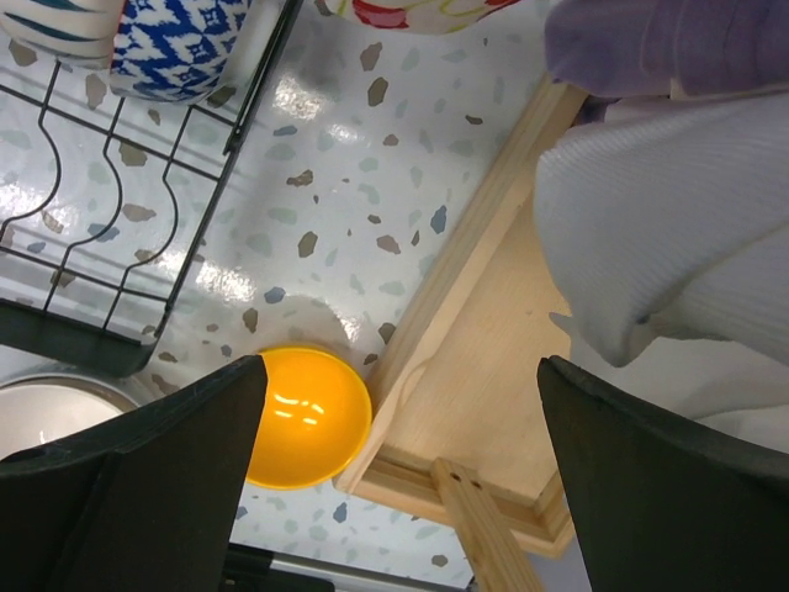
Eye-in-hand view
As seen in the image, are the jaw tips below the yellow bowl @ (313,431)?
nope

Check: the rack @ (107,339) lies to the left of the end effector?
yep

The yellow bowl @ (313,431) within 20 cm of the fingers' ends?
nope

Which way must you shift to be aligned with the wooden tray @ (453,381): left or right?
right

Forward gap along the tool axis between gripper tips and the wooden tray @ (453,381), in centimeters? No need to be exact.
13 cm

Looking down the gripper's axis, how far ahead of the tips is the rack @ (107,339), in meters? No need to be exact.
0.12 m

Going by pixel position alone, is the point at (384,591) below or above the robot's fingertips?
below

